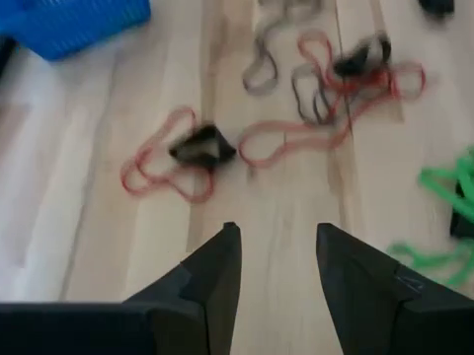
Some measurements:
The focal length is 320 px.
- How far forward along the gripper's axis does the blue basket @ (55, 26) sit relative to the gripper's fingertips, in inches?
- 9.6 inches
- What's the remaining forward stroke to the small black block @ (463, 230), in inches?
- 3.6 inches
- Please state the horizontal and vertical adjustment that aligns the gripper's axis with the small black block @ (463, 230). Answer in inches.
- 5.2 inches to the right / 1.9 inches down
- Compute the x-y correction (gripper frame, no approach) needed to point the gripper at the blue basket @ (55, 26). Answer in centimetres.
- 20.2 centimetres to the left / 9.2 centimetres up
